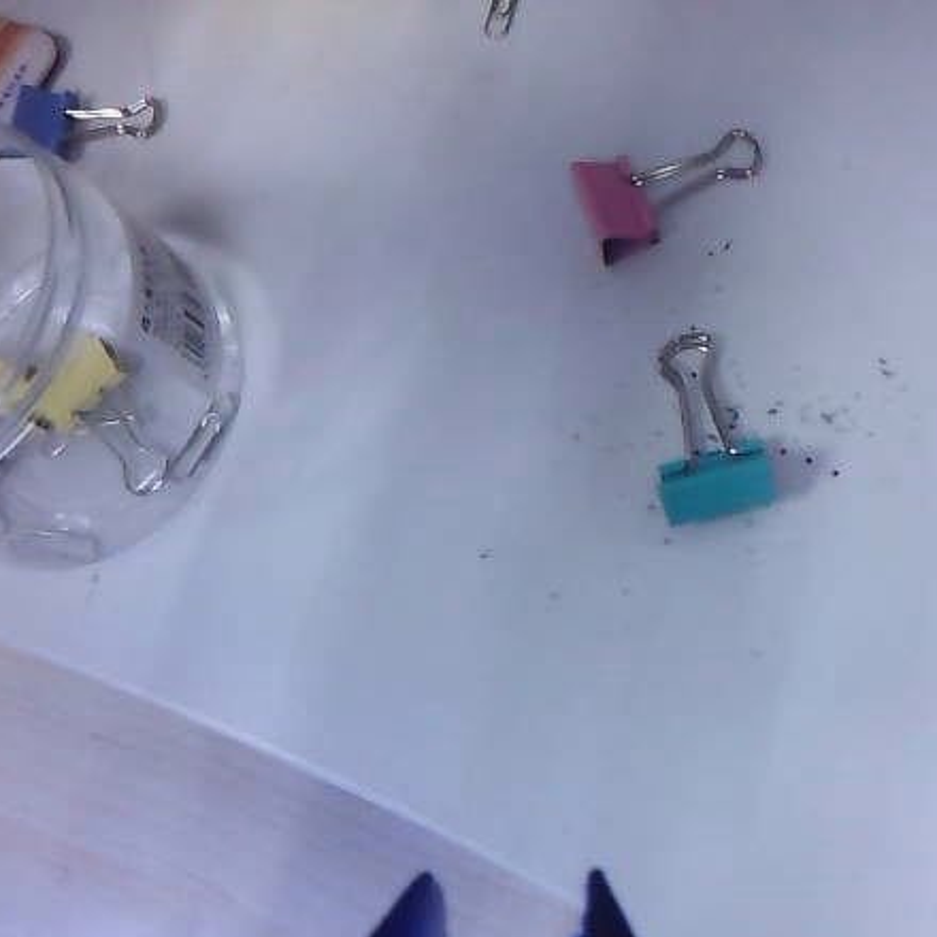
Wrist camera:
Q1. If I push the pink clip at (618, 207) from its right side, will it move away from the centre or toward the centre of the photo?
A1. Toward the centre

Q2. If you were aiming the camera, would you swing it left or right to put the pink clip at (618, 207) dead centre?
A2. Right

